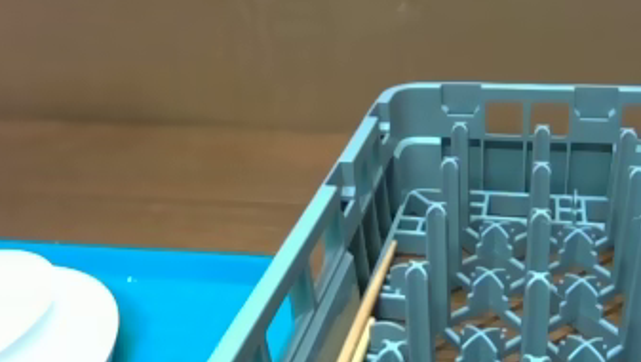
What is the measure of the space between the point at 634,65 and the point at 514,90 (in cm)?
18.1

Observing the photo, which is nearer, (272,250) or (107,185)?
(272,250)

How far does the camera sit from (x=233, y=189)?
565 millimetres

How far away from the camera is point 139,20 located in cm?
67.7

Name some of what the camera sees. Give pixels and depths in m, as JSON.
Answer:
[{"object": "tray", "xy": [174, 334], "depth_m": 0.390}]

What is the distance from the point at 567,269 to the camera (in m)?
0.381

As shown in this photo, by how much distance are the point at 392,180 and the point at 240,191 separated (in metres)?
0.168

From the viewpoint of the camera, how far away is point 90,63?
0.726 metres

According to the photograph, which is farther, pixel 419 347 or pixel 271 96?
pixel 271 96

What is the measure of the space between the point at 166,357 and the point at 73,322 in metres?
0.055

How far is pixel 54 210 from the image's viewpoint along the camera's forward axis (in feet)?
1.857

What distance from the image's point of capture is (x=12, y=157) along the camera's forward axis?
2.274 ft

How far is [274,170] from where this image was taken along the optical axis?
1.941 ft

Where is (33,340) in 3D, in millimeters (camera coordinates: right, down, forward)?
(-145, 81, 330)

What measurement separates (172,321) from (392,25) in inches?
13.42

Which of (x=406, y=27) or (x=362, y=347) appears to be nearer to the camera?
(x=362, y=347)

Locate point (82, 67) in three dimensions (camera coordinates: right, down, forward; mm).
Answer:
(-263, -126, 732)

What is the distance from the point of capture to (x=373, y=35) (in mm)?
597
